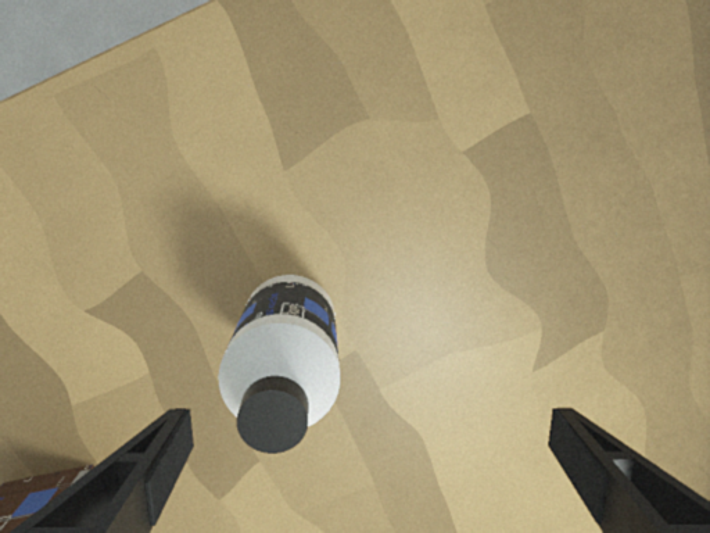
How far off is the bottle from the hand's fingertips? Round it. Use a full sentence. The gap from the gripper tips to the bottle is around 12 cm.
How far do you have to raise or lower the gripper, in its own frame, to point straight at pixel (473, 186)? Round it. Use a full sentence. Seen from the wrist camera, pixel (473, 186) sits off the gripper axis vertically, at 2 cm up.
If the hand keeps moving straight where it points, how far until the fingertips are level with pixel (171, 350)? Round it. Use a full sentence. In the pointing direction, the distance still to close between the jaws and pixel (171, 350) is 21 cm.
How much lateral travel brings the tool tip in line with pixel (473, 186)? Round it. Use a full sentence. Lining my fingers up with pixel (473, 186) takes a sideways move of 7 cm to the right.
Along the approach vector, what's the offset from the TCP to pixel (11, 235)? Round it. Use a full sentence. For the fingertips to be even with pixel (11, 235), the arm must advance 21 cm.
